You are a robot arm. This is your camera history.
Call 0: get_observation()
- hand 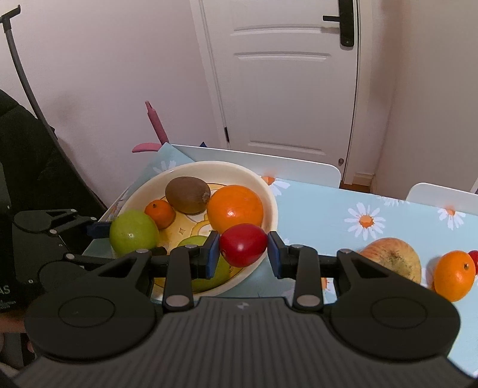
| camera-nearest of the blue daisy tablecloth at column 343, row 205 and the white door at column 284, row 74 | The blue daisy tablecloth |
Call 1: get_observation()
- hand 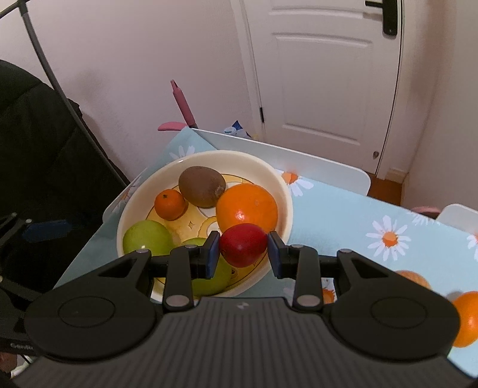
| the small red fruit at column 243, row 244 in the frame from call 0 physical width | 29 mm |
